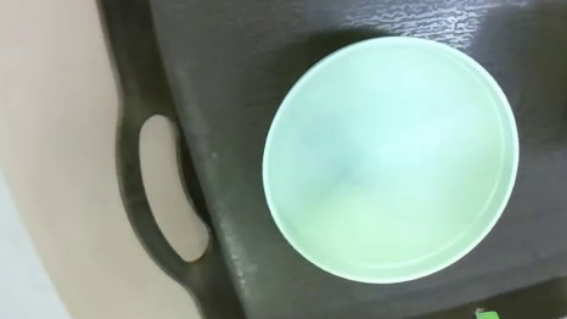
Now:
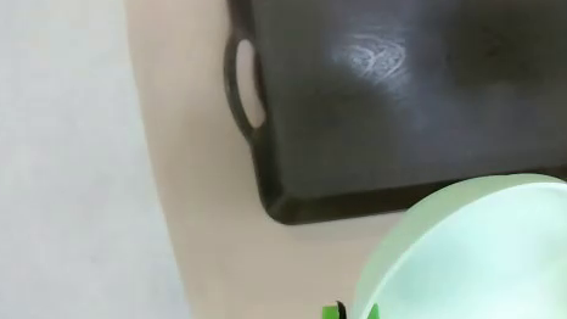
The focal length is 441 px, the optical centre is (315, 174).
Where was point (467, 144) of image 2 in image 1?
[557, 231]
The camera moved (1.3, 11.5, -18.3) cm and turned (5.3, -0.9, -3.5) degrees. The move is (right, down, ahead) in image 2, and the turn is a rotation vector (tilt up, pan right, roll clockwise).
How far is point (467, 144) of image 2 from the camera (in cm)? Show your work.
Match in image 1: (557, 231)
Lens distortion: too large to triangulate
Depth ~ 47.2 cm
